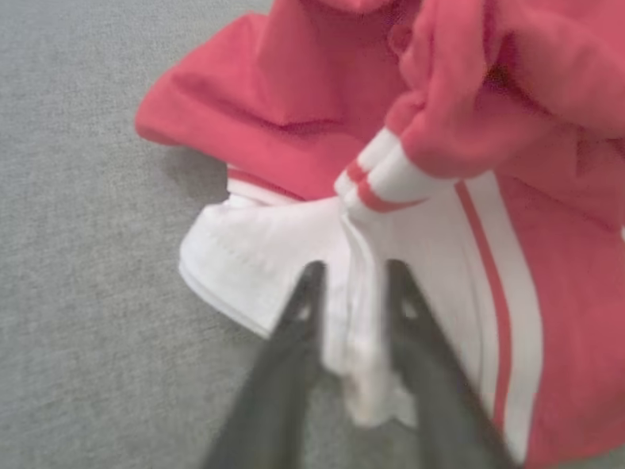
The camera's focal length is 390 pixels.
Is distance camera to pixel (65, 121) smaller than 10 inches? Yes.
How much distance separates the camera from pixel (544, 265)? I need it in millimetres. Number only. 110
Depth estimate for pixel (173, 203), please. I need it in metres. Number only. 0.151
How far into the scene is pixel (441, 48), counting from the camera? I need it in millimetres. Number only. 62
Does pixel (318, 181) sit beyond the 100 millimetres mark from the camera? Yes.
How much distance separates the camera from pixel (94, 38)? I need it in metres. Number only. 0.215
